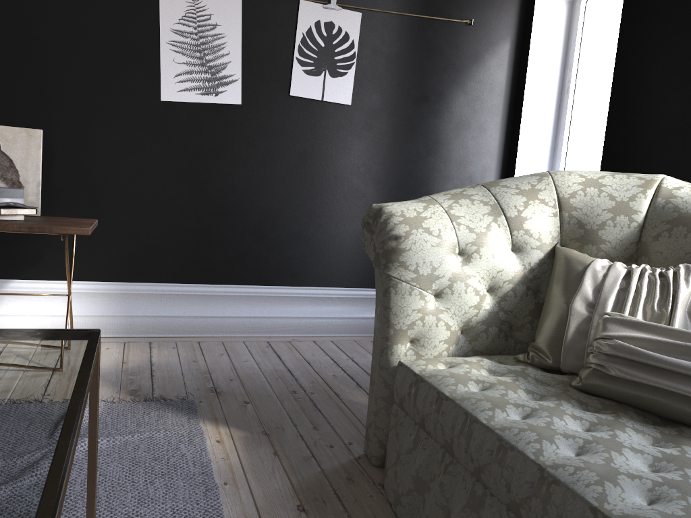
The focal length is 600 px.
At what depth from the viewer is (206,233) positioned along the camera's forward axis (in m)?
3.67

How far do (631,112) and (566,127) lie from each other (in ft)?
3.16

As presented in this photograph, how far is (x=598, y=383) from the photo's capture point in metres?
1.69

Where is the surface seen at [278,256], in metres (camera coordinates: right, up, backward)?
(-0.43, 0.09, -3.84)

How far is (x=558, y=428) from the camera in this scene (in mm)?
1455

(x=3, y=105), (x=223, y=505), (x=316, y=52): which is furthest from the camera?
(x=316, y=52)

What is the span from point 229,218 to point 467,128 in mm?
1749

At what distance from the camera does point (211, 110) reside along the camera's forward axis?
3.57m

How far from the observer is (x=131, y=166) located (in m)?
3.48

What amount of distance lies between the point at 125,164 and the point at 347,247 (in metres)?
1.47

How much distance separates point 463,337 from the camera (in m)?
2.18

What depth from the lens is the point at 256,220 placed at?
12.3 feet

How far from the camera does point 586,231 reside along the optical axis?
219 centimetres

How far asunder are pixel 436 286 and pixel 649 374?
76 cm

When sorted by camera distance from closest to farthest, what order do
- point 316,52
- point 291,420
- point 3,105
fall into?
point 291,420, point 3,105, point 316,52

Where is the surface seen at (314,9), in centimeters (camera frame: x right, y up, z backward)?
(-19, 160, -366)

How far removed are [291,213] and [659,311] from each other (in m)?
2.42

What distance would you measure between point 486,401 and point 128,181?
104 inches

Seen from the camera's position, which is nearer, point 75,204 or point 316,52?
point 75,204

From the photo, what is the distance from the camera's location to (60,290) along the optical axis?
11.3 ft

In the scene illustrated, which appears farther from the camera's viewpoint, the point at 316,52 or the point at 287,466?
the point at 316,52

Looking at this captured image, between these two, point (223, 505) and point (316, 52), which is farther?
point (316, 52)

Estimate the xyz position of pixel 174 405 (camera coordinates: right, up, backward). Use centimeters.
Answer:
(-73, -58, -256)
